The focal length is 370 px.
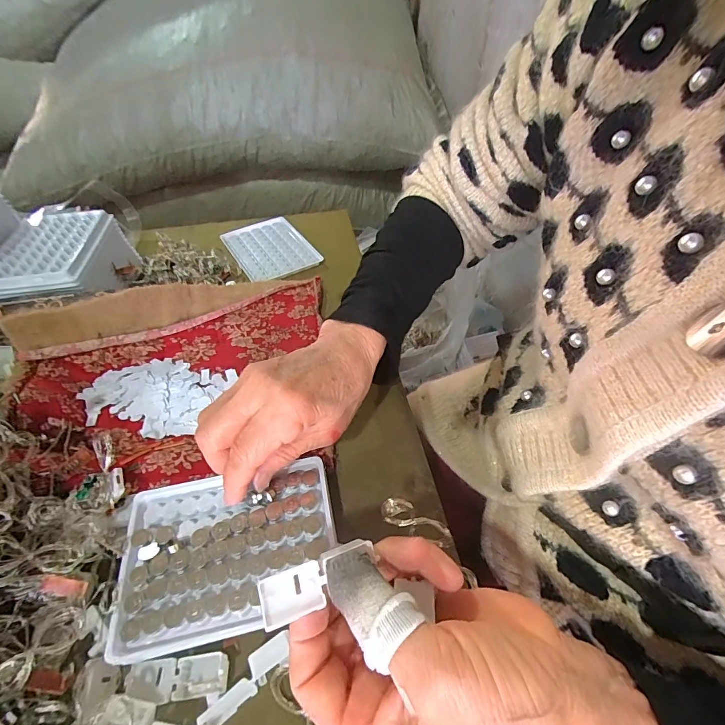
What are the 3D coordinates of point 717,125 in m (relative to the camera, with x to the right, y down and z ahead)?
(0.137, -0.092, 0.143)

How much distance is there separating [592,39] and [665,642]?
0.34m

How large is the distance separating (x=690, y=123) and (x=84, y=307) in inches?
16.09

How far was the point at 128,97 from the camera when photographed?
84.2cm

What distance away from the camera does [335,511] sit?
26.4 cm

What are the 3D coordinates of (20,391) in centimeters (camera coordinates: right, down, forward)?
(-26.8, 2.2, 28.6)

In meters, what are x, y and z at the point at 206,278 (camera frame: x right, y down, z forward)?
(-0.171, -0.093, 0.404)

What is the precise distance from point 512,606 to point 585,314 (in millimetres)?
144

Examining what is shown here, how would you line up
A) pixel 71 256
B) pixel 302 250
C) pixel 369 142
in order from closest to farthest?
pixel 71 256 < pixel 302 250 < pixel 369 142

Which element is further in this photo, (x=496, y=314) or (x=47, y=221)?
(x=496, y=314)

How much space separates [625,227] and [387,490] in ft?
0.71

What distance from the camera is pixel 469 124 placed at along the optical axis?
28.6 centimetres

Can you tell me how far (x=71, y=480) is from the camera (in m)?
0.26

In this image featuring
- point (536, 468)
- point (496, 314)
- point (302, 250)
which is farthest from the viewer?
point (496, 314)

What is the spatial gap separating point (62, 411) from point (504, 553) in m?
0.37

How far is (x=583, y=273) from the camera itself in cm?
19.5

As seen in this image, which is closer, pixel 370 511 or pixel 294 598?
pixel 294 598

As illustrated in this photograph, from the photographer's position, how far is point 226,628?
0.21 meters

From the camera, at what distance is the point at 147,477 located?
0.27 metres

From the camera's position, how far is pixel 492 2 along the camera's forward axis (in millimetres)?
967

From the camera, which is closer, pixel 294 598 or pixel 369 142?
pixel 294 598

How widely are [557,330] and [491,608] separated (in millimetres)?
146

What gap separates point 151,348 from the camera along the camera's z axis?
1.146 feet
